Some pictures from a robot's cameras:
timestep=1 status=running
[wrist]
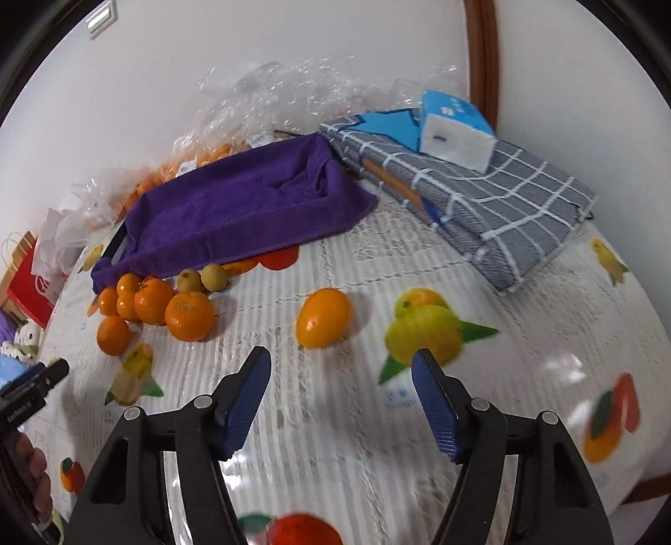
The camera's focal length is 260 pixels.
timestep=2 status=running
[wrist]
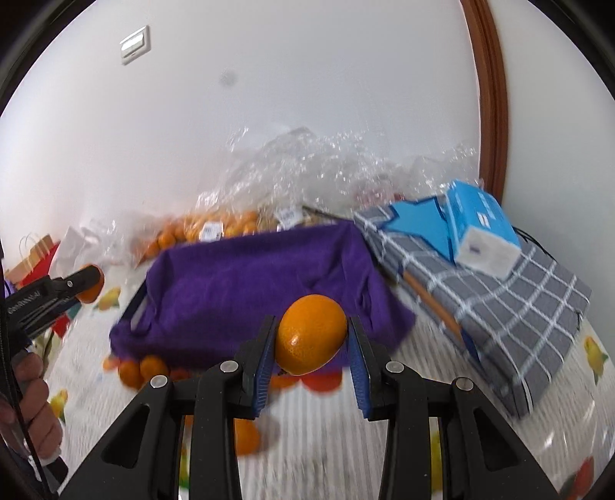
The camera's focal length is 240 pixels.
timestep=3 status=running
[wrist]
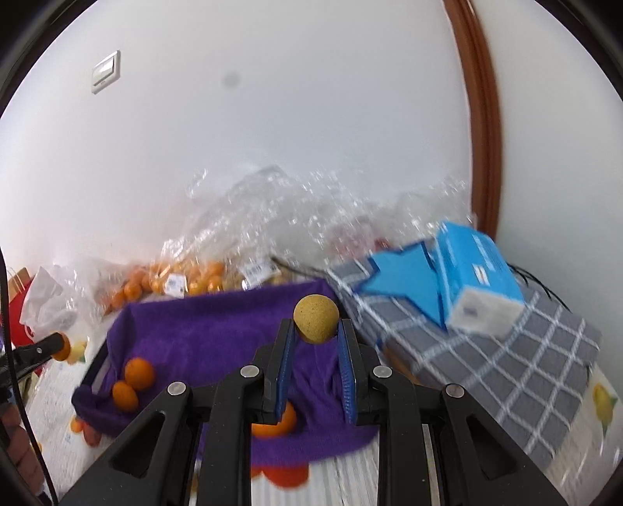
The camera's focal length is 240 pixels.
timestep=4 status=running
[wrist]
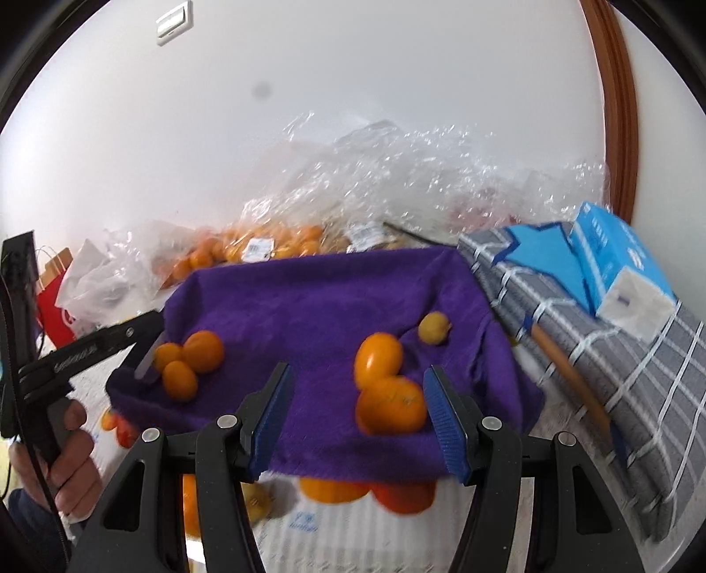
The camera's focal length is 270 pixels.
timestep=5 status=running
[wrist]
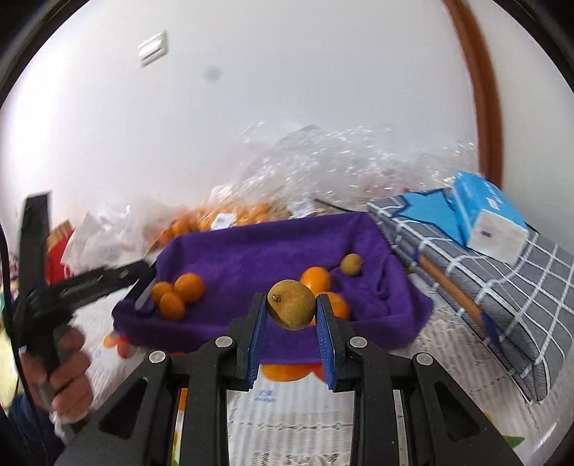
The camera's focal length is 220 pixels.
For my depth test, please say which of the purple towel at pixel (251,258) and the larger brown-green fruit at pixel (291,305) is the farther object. the purple towel
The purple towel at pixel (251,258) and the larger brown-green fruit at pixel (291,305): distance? 8.9 in
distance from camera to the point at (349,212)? 12.6 in
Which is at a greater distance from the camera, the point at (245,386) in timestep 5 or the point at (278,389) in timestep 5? the point at (278,389) in timestep 5
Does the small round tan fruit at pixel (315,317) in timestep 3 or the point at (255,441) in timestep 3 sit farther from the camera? the point at (255,441) in timestep 3
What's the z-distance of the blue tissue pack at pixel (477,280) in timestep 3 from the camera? 7.6 in
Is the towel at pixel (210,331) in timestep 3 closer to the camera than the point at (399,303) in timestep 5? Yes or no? no
